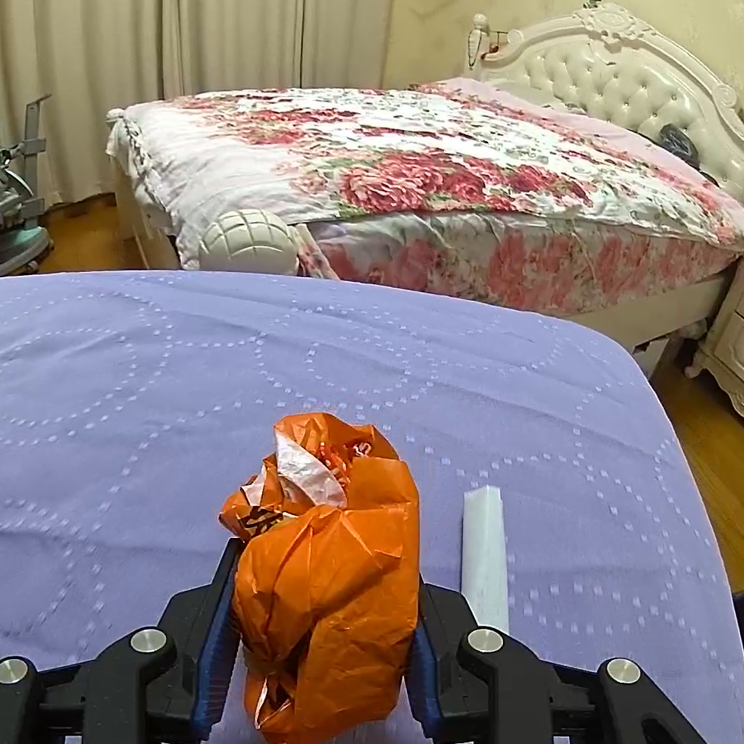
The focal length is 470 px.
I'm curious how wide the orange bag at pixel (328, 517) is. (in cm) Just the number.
3.7
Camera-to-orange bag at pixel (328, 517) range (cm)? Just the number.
9.5
